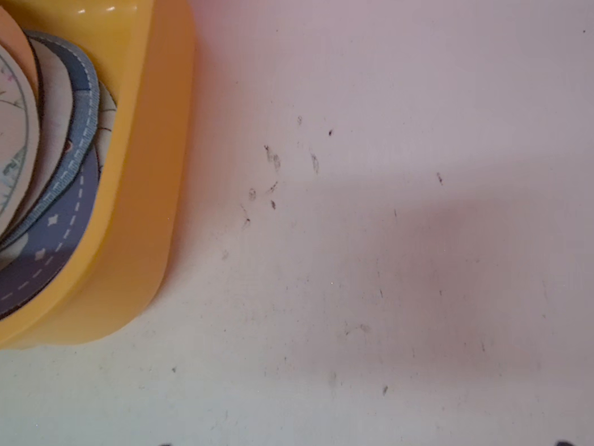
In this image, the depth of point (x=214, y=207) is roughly 0.238 meters.
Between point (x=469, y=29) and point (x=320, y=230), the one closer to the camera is point (x=320, y=230).
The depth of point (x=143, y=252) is 0.191 meters.
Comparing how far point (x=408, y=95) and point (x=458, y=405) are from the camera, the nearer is point (x=458, y=405).
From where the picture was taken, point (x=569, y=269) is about 0.176 meters away.
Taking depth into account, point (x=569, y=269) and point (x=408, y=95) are 0.137 meters apart.
